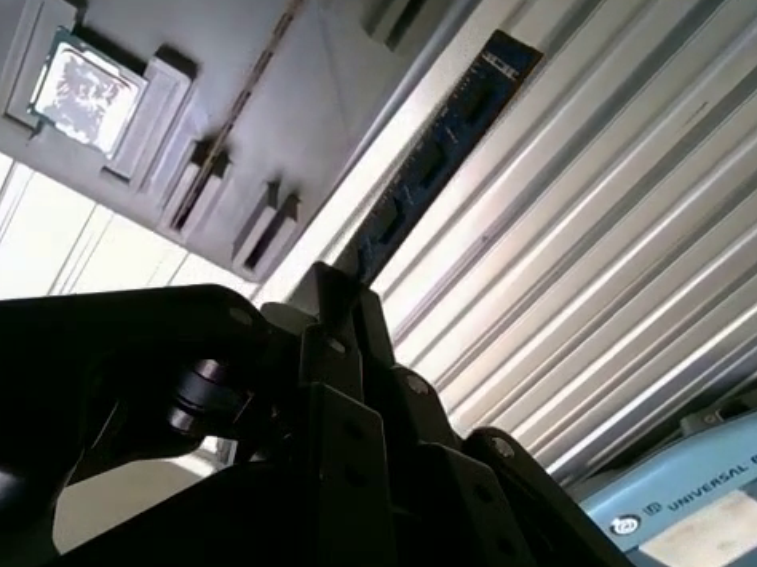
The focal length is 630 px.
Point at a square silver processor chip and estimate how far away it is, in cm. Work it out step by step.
Pixel: (85, 95)
Opposite edges: (42, 72), (131, 116)
Apparent span = sqrt((131 - 42)^2 + (116 - 72)^2) = 99 px
Actual span ≈ 3.7 cm
Distance from the camera = focal length * actual span / apparent span = 630 * 3.7 / 99 = 23.5 cm
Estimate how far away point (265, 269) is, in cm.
28.0
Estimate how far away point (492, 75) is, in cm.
12.9
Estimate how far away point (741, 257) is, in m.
0.308
